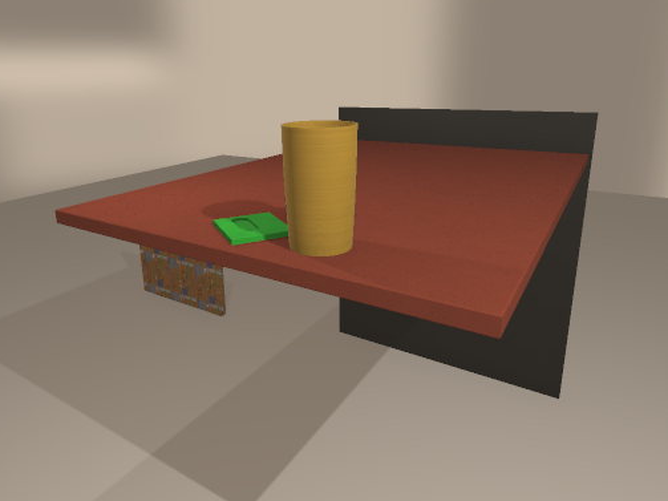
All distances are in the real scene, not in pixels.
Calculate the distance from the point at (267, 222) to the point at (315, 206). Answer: 183 millimetres.
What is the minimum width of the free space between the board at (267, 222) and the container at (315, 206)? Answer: 16 millimetres.
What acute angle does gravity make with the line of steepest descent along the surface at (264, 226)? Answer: 89°.
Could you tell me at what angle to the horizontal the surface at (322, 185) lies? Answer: 88°.
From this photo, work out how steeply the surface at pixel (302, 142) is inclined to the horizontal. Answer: 89°.
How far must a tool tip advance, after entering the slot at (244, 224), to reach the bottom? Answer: 5 millimetres.
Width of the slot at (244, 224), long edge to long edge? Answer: 32 millimetres.
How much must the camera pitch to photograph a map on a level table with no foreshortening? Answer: 69°.
